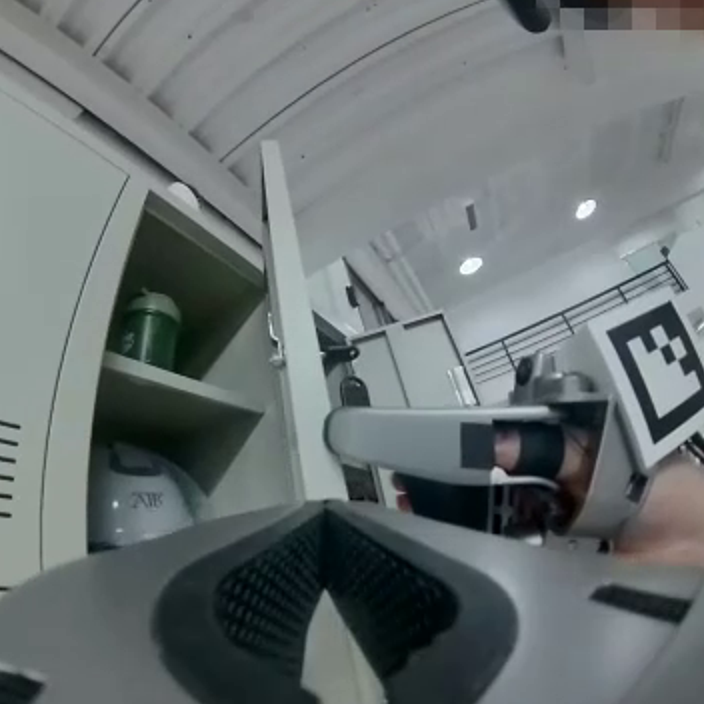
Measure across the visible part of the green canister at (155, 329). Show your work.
Actual size ≈ 7.7 cm
Endpoints: (123, 321), (178, 335)
Size in pixels = sqrt((178 - 123)^2 + (335 - 321)^2) = 57 px
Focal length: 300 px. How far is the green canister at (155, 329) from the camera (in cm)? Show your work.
Distance from the camera = focal length * actual size / size in pixels = 300 * 7.7 / 57 = 40.5 cm
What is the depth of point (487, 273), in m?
5.405
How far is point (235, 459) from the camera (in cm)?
45.4
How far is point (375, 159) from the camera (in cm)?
132.8
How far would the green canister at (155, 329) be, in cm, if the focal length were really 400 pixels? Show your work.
Distance from the camera = focal length * actual size / size in pixels = 400 * 7.7 / 57 = 54.0 cm
